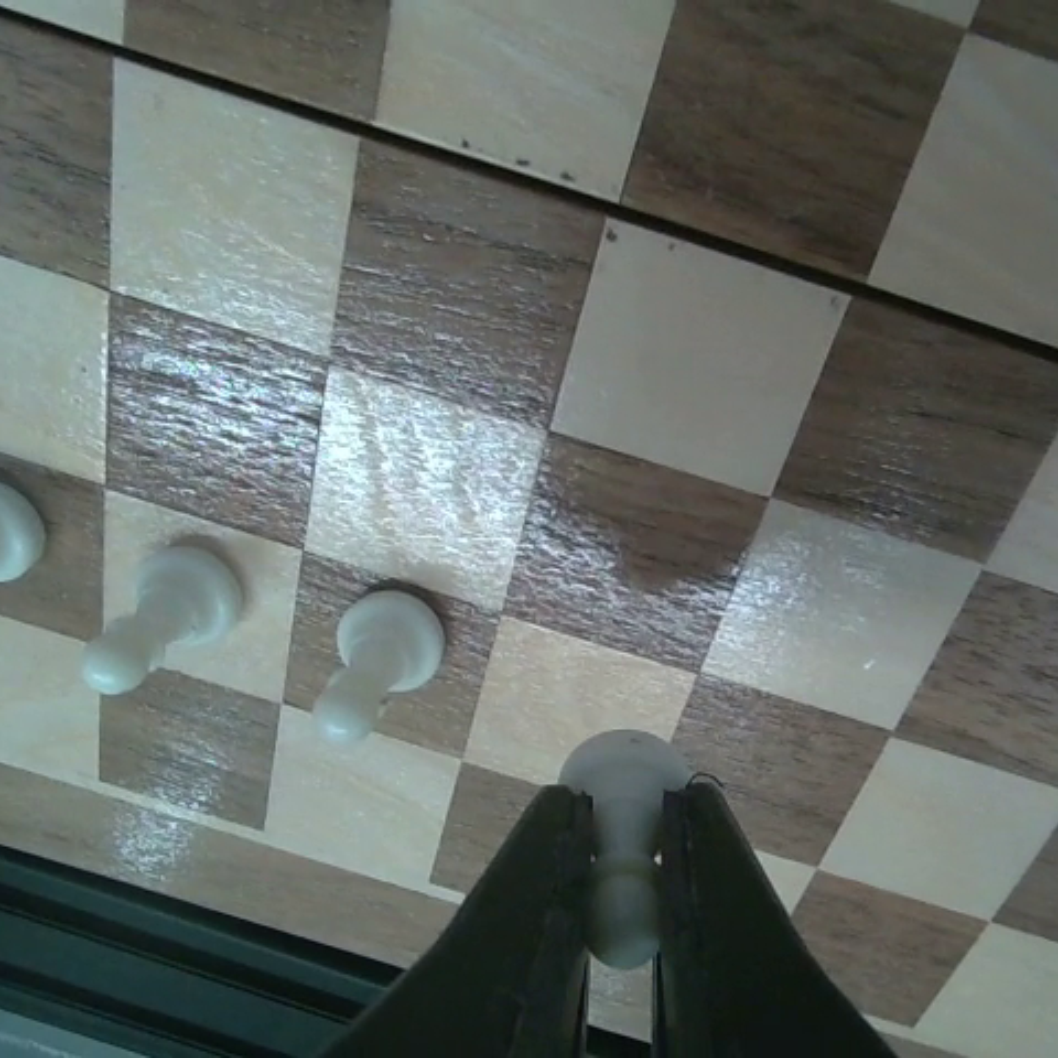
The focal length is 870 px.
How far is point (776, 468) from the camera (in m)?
0.11
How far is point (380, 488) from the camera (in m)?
0.12
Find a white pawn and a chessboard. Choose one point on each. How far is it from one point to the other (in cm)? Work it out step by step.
White pawn: at (188, 589), depth ≈ 12.4 cm
Chessboard: at (970, 600), depth ≈ 11.9 cm
Difference in the image plane ≈ 11.1 cm
Depth difference = 12.4 - 11.9 = 0.5 cm
Distance = √(difference in the image plane² + depth difference²) = √(11.1² + 0.5²) = 11.1 cm
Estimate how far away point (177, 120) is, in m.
0.10
